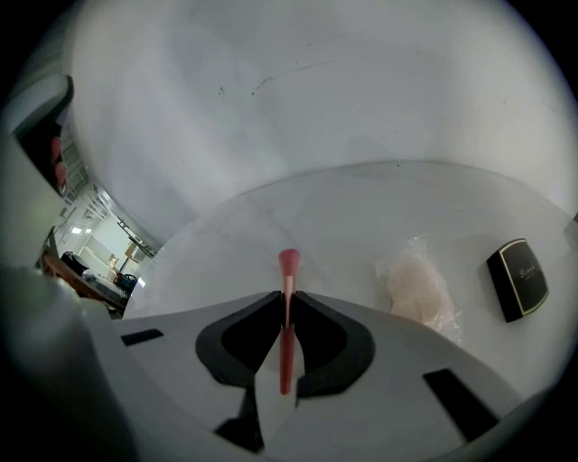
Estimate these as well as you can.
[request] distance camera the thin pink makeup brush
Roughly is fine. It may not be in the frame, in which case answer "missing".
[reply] 97 mm
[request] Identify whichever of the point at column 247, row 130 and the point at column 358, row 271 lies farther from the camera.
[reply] The point at column 247, row 130
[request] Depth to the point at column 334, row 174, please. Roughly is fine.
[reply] 255 mm
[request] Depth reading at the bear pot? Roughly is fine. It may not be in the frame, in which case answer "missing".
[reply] missing
